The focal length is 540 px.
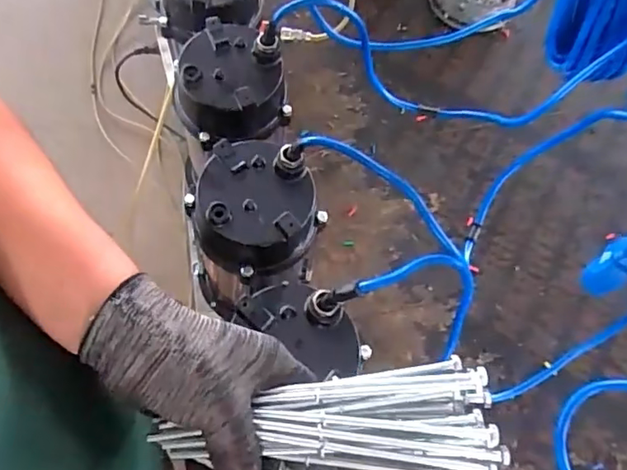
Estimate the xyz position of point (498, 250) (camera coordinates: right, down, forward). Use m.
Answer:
(0.252, 0.019, 0.771)

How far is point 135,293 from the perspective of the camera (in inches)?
12.18

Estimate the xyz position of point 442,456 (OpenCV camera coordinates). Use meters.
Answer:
(0.073, 0.127, 0.327)

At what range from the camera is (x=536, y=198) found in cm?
80.9

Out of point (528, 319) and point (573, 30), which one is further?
point (528, 319)

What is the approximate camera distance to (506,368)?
71.0 cm

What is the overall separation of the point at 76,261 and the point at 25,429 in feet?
0.320

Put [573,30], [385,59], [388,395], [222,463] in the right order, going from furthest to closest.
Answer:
[385,59] → [573,30] → [388,395] → [222,463]

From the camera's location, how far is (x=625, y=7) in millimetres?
471

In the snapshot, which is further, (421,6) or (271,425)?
(421,6)

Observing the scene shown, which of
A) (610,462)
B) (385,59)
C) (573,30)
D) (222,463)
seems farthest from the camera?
(385,59)

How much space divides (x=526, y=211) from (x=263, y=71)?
1.494 feet

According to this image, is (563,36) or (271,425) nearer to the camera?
(271,425)

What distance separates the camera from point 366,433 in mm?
326

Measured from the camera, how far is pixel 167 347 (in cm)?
29.9

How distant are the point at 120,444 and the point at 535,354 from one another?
0.547 meters

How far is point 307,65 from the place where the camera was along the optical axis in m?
0.867

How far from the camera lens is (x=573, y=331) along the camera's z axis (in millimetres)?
735

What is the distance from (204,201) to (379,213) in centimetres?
34.5

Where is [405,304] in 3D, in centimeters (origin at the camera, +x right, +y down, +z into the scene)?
(11.8, 9.0, 72.7)

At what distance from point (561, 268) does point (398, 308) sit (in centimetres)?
23.7

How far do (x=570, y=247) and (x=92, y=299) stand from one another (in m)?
0.680

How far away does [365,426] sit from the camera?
0.326 meters
